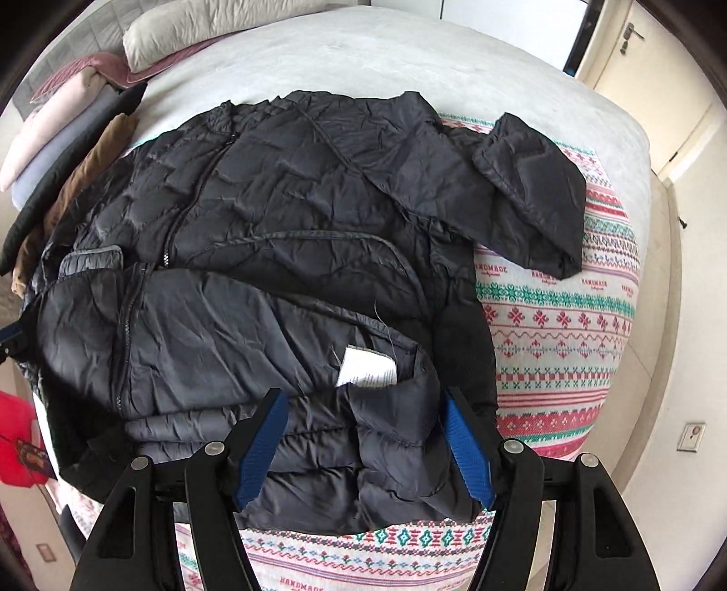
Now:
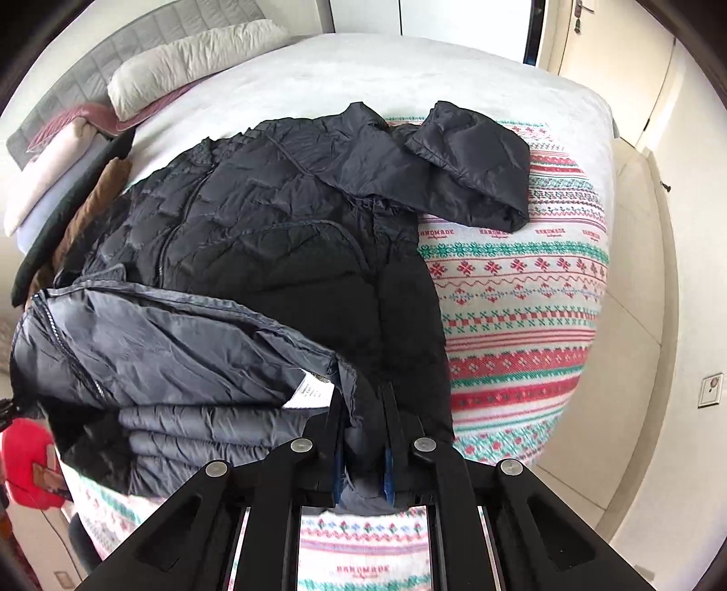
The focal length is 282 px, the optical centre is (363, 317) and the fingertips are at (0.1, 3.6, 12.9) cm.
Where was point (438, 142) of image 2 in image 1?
[507, 166]
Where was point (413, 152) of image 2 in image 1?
[479, 172]
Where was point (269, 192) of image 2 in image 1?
[305, 184]
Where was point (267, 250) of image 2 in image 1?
[306, 265]
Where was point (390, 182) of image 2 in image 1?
[456, 205]
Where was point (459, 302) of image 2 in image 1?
[506, 354]
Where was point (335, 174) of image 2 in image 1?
[388, 178]
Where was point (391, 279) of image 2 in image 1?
[450, 325]
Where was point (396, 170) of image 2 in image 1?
[462, 191]
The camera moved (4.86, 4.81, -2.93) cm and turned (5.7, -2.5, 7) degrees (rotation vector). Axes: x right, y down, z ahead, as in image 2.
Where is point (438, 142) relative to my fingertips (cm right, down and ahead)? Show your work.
In image 1: (507, 166)
Lens distortion: too large to triangulate
Depth by eye: about 25.3 cm
Right of the camera: about 8.0 cm
Down from the camera: about -18.7 cm
Offset = (right, down, depth) - fingertips = (8.0, -18.7, 25.3) - (0.1, 3.6, 12.9) = (7.9, -22.3, 12.4) cm
Between the fingers? no
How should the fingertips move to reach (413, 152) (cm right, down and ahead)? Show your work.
In image 1: (479, 172)
Lens distortion: too large to triangulate
Depth by eye: about 25.9 cm
Right of the camera: about 5.3 cm
Down from the camera: about -17.4 cm
Offset = (right, down, depth) - fingertips = (5.3, -17.4, 25.9) - (0.1, 3.6, 12.9) = (5.2, -21.0, 13.0) cm
Between the fingers? no
